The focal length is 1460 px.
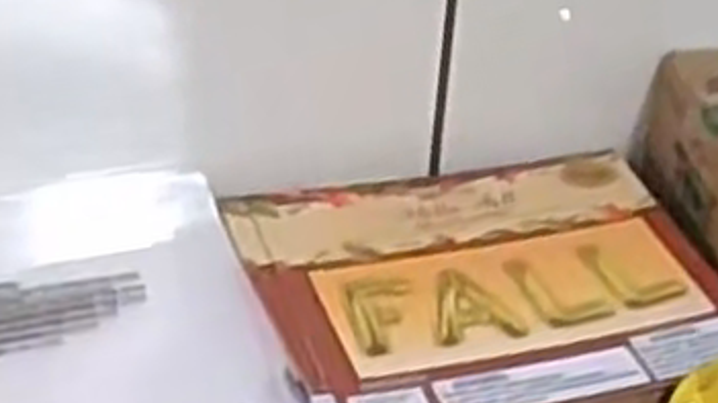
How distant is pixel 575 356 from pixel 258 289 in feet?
0.46

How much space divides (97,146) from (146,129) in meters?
0.02

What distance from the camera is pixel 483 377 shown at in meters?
0.61

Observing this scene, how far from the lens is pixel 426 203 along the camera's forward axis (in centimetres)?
71.2

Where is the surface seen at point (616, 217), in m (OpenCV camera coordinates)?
(0.126, 0.008, 0.710)

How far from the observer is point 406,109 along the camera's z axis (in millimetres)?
721

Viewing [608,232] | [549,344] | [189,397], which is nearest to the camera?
[189,397]

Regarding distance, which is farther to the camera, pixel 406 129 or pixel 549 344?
pixel 406 129

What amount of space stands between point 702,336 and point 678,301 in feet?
0.08

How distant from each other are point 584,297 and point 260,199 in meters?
0.16

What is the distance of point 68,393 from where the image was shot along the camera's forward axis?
571mm

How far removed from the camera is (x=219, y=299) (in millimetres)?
625

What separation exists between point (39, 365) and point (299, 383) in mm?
101

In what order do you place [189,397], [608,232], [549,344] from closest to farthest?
[189,397] → [549,344] → [608,232]

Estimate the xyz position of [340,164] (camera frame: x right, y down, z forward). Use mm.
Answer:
(-9, -18, 731)

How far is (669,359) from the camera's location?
626 millimetres

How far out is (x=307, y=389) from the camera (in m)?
0.57

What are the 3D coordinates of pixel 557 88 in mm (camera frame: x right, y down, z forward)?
(99, -56, 725)

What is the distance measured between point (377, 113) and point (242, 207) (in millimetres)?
82

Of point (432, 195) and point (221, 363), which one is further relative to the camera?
point (432, 195)

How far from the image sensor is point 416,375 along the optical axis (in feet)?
2.00

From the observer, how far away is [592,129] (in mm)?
747

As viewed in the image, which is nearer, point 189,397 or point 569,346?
point 189,397
